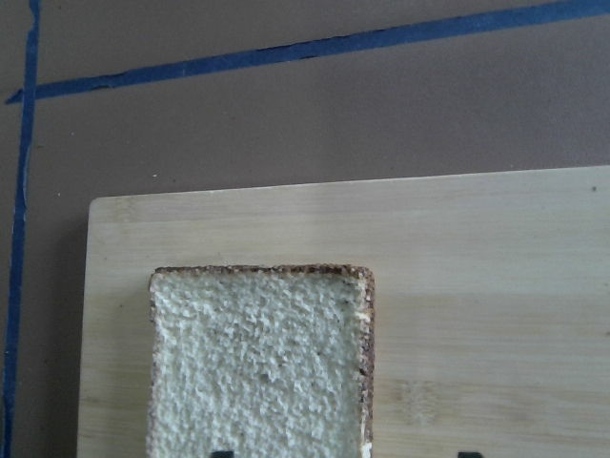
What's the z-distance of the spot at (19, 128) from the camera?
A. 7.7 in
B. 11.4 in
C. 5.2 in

B

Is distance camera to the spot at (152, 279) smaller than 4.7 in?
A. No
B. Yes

A

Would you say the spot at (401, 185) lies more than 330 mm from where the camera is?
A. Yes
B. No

B

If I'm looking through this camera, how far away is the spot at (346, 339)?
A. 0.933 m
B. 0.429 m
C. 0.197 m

C

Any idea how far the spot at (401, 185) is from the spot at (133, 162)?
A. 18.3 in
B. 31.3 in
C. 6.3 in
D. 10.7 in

C

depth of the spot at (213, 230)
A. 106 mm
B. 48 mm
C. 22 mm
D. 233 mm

D

